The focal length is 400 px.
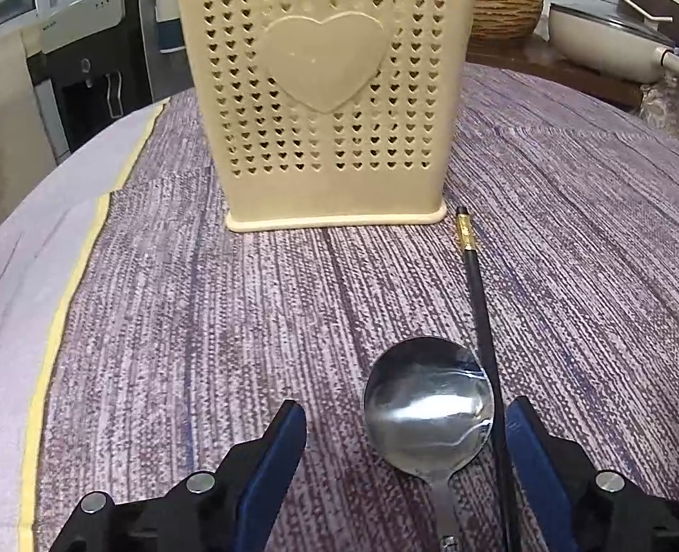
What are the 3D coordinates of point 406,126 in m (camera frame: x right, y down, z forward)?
(0.031, -0.075, 0.186)

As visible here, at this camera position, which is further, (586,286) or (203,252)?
(203,252)

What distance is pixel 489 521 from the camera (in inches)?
4.04

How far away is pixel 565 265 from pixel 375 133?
122 millimetres

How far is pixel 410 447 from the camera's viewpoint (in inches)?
4.44

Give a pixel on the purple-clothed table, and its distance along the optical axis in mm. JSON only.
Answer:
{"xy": [599, 232], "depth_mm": 208}

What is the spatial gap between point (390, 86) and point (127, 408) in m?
0.185

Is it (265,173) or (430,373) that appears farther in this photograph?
(265,173)

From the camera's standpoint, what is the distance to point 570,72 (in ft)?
1.869

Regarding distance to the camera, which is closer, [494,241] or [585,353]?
[585,353]

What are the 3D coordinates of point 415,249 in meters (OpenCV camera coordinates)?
(0.039, -0.014, 0.203)

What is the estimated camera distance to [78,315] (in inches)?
7.44

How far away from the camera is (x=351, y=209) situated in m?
0.219

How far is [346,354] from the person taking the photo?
159mm

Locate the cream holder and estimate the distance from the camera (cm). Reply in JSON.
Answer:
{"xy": [328, 83], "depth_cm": 16.7}

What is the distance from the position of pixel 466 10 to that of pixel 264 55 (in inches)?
3.57

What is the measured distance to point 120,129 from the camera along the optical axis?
1.363 feet

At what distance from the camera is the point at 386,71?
163 mm

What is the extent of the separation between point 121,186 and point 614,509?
362mm
